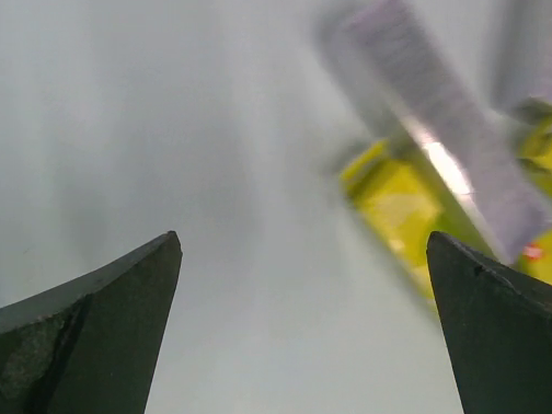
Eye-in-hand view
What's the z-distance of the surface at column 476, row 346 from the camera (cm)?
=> roughly 11 cm
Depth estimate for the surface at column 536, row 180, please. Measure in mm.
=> roughly 272 mm
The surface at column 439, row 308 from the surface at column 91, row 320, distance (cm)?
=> roughly 10 cm
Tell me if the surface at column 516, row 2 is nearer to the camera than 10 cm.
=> no
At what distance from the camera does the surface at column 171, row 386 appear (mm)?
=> roughly 249 mm
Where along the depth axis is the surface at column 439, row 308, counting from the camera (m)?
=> roughly 0.14 m
